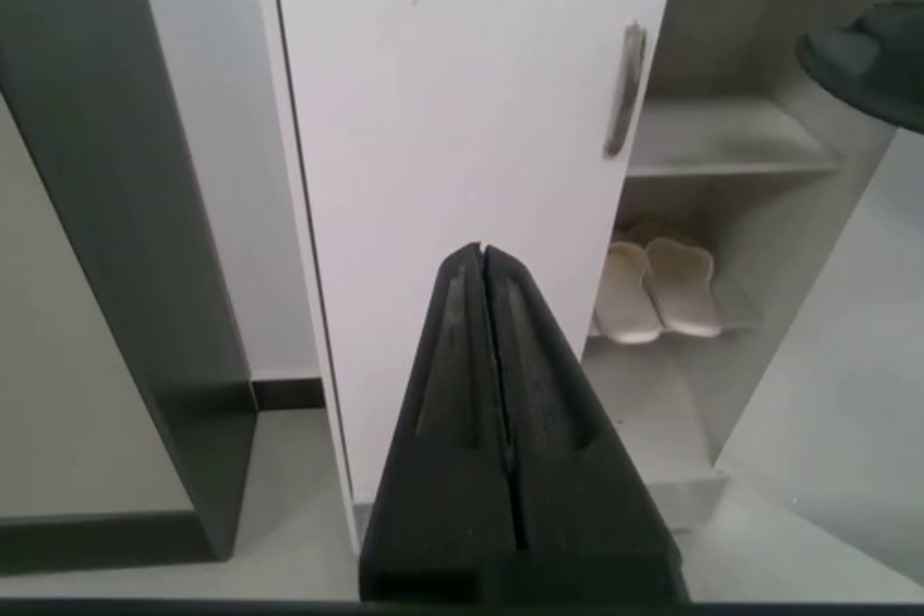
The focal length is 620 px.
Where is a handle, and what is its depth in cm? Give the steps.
Position in the image: (633, 35)
Edge pixels: (613, 156), (639, 24)
Span in pixels = √((639 - 613)² + (156 - 24)²) = 135 px
Real span ≈ 9.2 cm
Distance from the camera = focal length × real span / span in pixels = 620 × 9.2 / 135 = 42.3 cm
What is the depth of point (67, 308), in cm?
52.4
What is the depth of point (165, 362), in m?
0.65
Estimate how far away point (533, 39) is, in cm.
40.4
